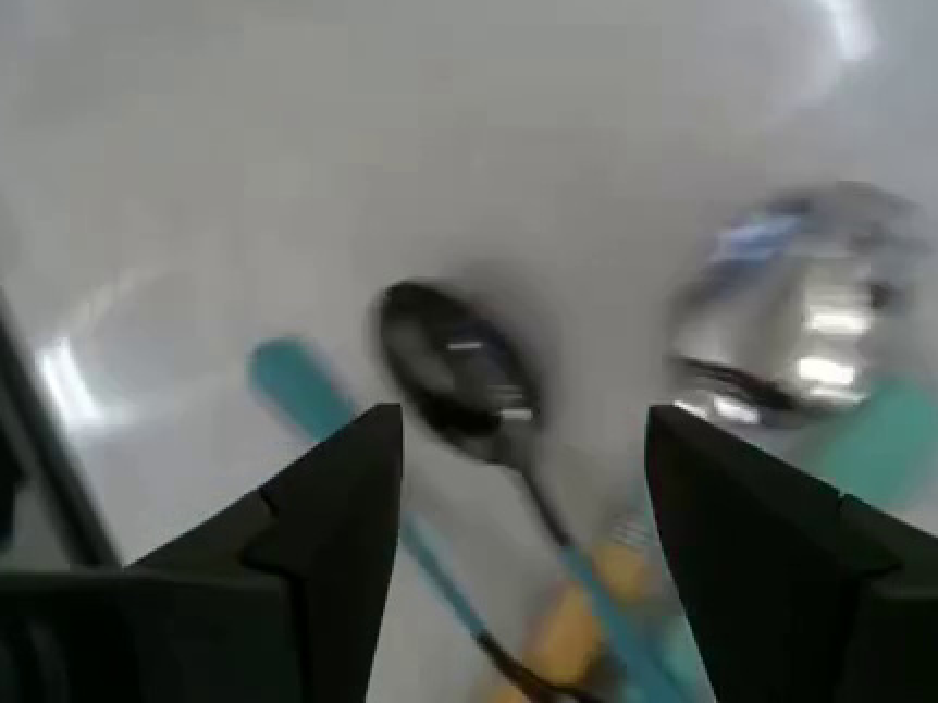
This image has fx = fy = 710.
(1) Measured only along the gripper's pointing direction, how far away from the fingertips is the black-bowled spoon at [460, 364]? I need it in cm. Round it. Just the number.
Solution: 8
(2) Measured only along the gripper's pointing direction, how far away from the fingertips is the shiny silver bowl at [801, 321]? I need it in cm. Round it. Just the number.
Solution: 6
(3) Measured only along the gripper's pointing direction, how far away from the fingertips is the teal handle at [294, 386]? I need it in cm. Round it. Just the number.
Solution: 9
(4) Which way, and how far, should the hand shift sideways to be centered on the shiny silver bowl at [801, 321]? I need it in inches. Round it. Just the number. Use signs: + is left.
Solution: -3
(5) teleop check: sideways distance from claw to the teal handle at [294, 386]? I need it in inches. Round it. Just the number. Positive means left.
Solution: 2
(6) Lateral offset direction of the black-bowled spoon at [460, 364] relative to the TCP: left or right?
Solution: left
